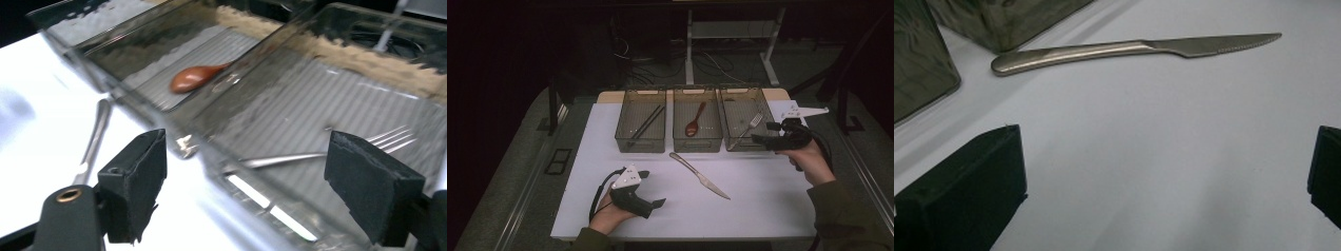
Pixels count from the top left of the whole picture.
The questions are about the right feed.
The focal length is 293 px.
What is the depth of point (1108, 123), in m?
0.176
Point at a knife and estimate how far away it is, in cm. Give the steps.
Position in the image: (1124, 49)
Edges: (990, 65), (1279, 37)
Span in pixels = √((1279 - 990)² + (65 - 37)²) = 290 px
Actual span ≈ 22.9 cm
Distance from the camera = focal length · actual span / span in pixels = 293 · 22.9 / 290 = 23.1 cm
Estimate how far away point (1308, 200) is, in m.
0.152
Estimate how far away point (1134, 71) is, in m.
0.209
